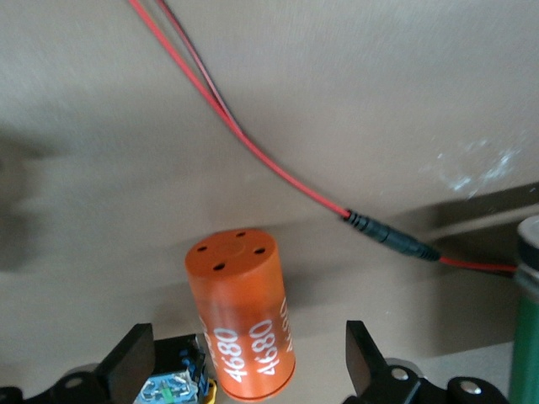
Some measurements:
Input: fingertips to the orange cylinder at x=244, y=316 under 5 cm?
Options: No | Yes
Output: Yes
